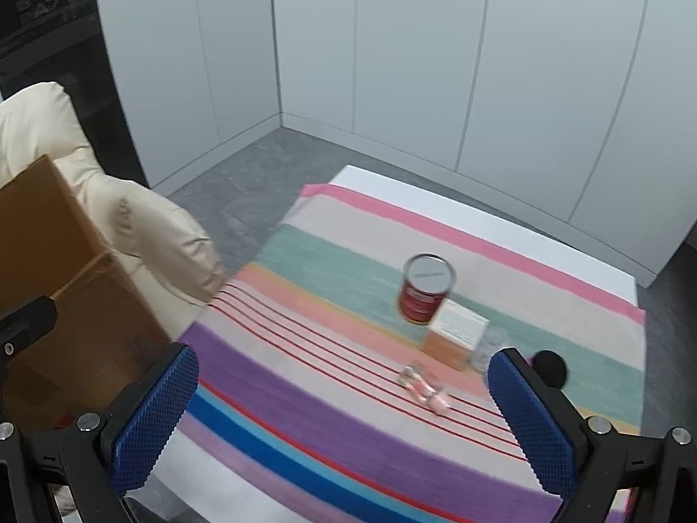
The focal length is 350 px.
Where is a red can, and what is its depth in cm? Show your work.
Pixel: (429, 278)
Edge pixels: (402, 314), (441, 257)
Size in pixels = sqrt((441 - 402)^2 + (314 - 257)^2) = 69 px
Actual size: about 7.8 cm
Depth = focal length * actual size / size in pixels = 350 * 7.8 / 69 = 39.6 cm
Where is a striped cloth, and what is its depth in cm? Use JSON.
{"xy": [303, 344], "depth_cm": 36.9}
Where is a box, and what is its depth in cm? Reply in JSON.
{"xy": [61, 380], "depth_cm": 22.7}
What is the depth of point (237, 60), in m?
1.255
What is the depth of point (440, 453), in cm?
28.5
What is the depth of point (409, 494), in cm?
25.8
